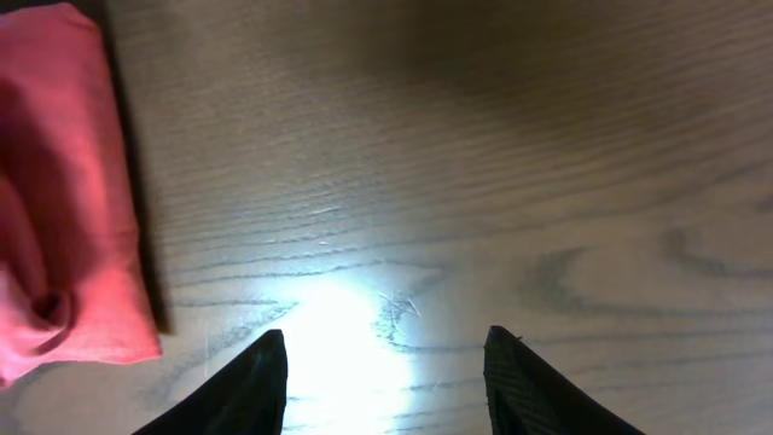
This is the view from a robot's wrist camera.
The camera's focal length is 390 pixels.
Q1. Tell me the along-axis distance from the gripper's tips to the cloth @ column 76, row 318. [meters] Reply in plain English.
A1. Only counting the approach direction, the cloth @ column 76, row 318 is forward of the fingertip plane by 0.088m.

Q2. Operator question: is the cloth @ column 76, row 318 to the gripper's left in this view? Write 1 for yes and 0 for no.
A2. 1

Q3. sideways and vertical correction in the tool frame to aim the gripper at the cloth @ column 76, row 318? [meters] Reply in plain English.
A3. Aligning the claw with the cloth @ column 76, row 318 in the end effector's frame takes 0.159m left and 0.060m down.

